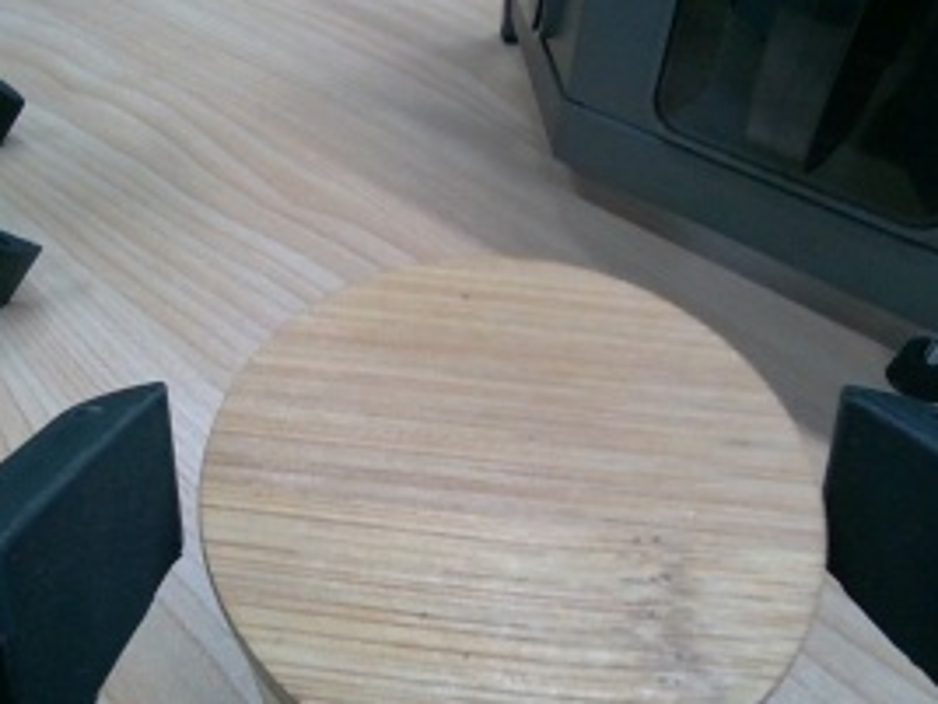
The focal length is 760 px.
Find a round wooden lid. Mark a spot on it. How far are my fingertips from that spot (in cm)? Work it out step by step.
Where the fingertips would meet: pixel (488, 435), depth ≈ 11.2 cm
Round wooden lid: pixel (509, 499), depth ≈ 8.0 cm
Forward = object depth - fingertip depth = 8.0 - 11.2 = -3.2 cm
Right of the fingertips ≈ 0.0 cm
Down from the fingertips ≈ 0.4 cm
Total distance = √(forward² + right² + down²) = √((-3.2)² + 0.0² + 0.4²) = 3.2 cm
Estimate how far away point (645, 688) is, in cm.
6.7
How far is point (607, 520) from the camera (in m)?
0.078
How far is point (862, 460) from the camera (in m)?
0.087
